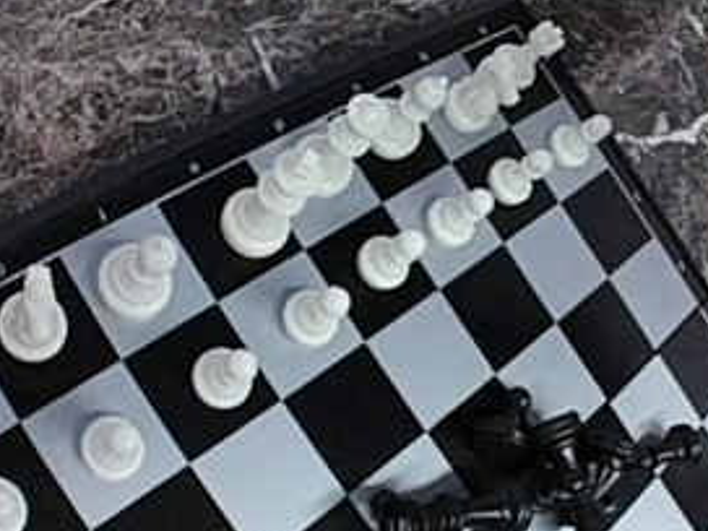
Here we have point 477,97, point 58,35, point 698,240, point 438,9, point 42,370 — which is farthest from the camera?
point 698,240

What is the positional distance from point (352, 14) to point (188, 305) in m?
0.134

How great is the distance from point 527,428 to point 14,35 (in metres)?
0.197

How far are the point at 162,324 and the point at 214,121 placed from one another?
63 mm

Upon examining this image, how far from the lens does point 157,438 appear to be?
0.225 m

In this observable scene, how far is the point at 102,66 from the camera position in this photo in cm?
26.7

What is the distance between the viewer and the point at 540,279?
0.957 ft

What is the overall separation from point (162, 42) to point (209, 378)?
114mm

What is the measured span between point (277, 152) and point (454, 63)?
0.261 ft

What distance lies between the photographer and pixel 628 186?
1.068ft

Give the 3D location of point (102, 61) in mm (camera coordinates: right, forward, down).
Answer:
(-79, 268, -62)

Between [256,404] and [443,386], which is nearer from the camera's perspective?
[256,404]

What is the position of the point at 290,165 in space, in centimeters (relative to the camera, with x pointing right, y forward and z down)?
(-1.7, 23.4, -2.6)

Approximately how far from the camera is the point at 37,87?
256mm

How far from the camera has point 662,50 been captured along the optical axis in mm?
384

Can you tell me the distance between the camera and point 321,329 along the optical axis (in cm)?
24.4

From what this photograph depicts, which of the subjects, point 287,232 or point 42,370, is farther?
point 287,232

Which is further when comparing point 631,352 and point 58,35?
point 631,352

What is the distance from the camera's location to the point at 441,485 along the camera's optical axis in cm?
25.4

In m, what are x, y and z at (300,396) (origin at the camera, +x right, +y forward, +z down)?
(-0.015, 0.245, 0.036)

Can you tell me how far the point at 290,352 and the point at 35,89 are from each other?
109mm

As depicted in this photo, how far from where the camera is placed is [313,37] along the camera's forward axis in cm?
30.4

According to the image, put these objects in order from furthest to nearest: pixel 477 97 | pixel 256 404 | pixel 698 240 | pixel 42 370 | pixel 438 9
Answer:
1. pixel 698 240
2. pixel 438 9
3. pixel 477 97
4. pixel 256 404
5. pixel 42 370
